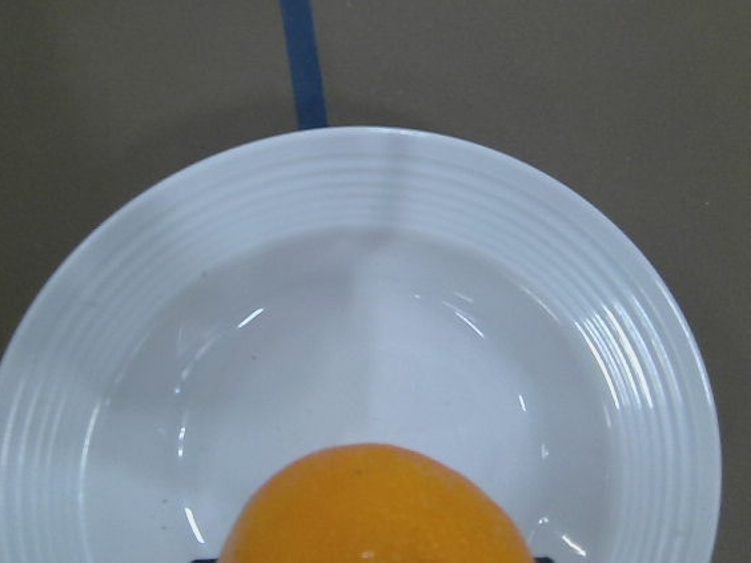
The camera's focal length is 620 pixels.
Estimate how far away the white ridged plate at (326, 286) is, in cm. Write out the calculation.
True size ~ 19.9 cm
Edges: (11, 345), (695, 345)
Size in the image = 695 - 11 = 684 px
Distance = focal length * true size / size in the image = 620 * 19.9 / 684 = 18.0 cm
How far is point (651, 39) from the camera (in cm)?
21.0
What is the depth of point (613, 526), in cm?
19.4
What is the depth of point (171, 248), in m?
0.18
